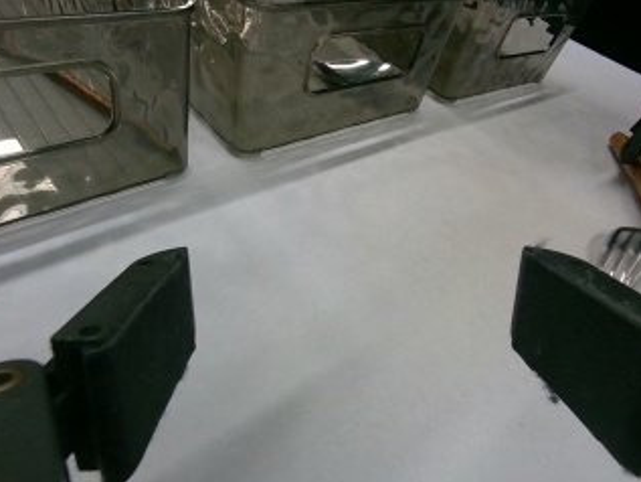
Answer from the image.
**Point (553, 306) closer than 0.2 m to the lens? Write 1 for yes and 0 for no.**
1

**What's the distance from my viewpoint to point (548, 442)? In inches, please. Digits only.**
6.0

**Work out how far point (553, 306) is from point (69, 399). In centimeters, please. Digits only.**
8.4

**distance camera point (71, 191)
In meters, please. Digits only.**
0.172

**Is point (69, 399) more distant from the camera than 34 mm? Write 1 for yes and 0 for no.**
1

